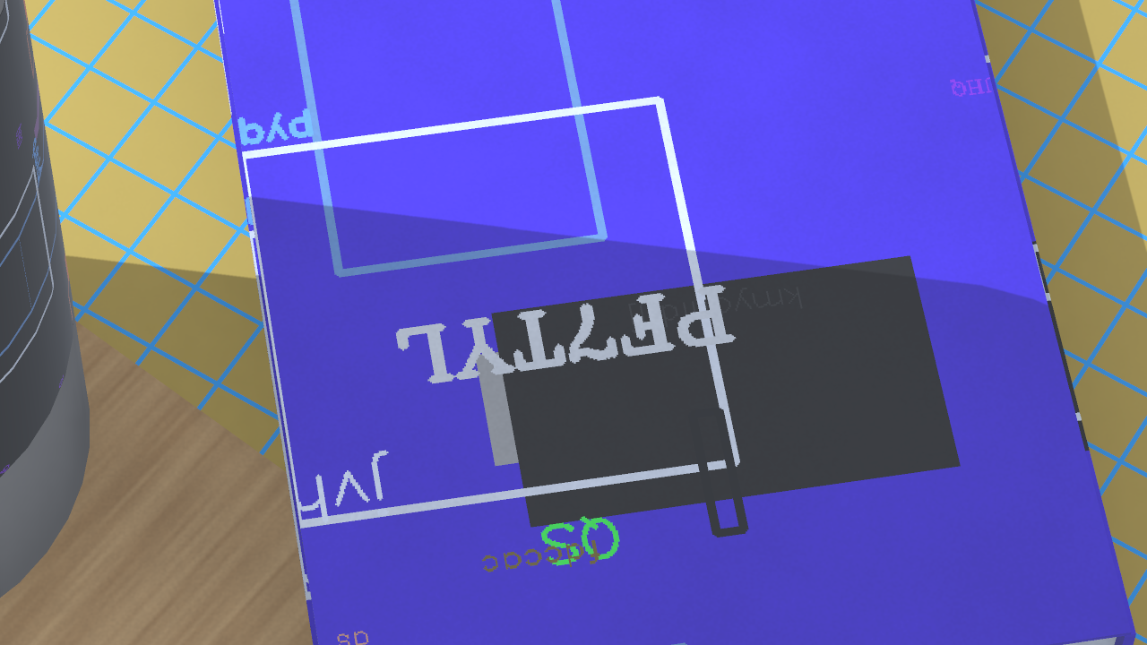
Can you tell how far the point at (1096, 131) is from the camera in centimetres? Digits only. 86.5
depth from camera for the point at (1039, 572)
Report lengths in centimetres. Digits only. 78.4
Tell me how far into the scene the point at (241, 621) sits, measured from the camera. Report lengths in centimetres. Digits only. 81.0
